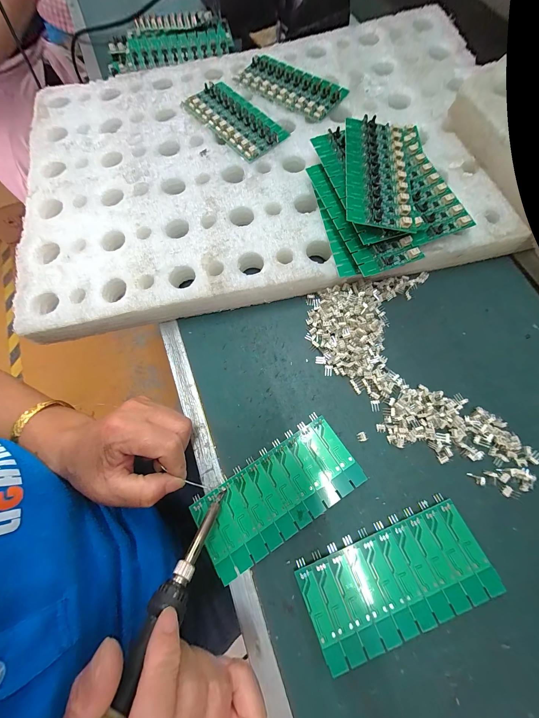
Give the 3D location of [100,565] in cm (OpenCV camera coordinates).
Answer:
(-14.1, 17.1, 21.6)

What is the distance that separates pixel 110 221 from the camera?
0.285 meters

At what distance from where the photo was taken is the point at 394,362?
25.7cm

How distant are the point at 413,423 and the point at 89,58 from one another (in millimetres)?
820

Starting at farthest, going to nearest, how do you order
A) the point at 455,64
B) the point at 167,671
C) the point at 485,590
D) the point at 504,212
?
the point at 455,64
the point at 504,212
the point at 485,590
the point at 167,671

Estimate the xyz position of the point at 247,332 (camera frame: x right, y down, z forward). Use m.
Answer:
(-0.023, -0.028, 0.275)

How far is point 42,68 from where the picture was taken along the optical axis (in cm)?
58.6

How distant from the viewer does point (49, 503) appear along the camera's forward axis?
0.642 feet

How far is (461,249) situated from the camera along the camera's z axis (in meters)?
0.257

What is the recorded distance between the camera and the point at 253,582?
21.1cm

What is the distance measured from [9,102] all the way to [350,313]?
83.4 centimetres

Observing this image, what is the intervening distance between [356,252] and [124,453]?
0.846ft

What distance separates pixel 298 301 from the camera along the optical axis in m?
0.284

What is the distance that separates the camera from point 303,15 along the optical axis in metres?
0.374

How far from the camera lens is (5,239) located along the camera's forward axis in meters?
1.238

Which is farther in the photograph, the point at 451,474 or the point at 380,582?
the point at 451,474

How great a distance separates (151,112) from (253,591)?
1.745 ft

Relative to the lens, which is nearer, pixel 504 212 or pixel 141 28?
pixel 504 212

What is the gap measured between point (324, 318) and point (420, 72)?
0.339m

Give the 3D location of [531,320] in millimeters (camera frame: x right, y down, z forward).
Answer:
(262, -39, 264)

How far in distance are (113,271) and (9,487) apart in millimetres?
197

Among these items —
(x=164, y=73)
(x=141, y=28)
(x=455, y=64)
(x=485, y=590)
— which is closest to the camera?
(x=485, y=590)

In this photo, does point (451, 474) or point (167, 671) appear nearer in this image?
point (167, 671)
